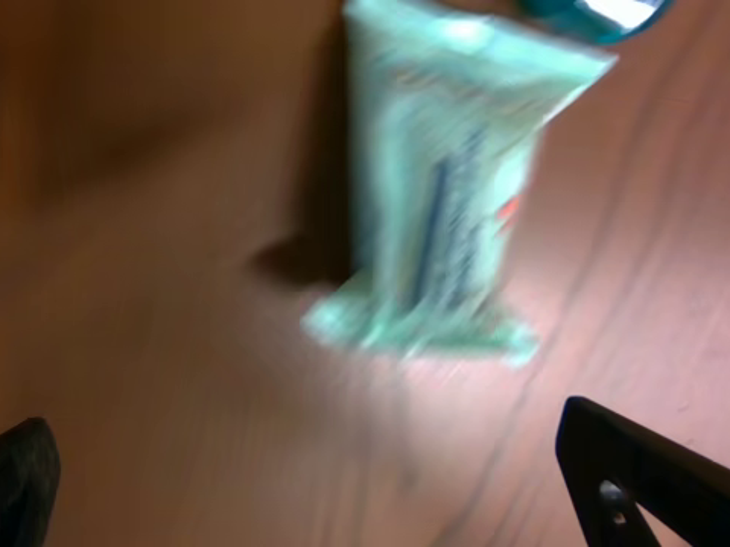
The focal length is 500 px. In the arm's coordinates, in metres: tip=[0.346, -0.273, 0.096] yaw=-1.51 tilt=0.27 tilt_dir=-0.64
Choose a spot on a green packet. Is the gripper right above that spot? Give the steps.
Green packet: pixel (463, 81)
Going straight down, the gripper lands at: (248, 301)
Offset right in the image: about 0.069 m
Offset up in the image: about 0.081 m
Image right, in the arm's axes = (cos(yaw), sin(yaw)) = (cos(-1.51), sin(-1.51)) = (0.061, -0.998)
Image up, in the arm's axes = (-sin(yaw), cos(yaw)) = (0.998, 0.061)
Move = offset right * image right + offset up * image up = 0.069 * (0.061, -0.998) + 0.081 * (0.998, 0.061) = (0.085, -0.064) m
Goal = tip + move = (0.346, -0.273) + (0.085, -0.064) = (0.431, -0.337) m
Distance to move = sqrt(0.085^2 + (-0.064)^2) = 0.106 m
Lined up (within 0.02 m)? 0.106 >= 0.02, so no
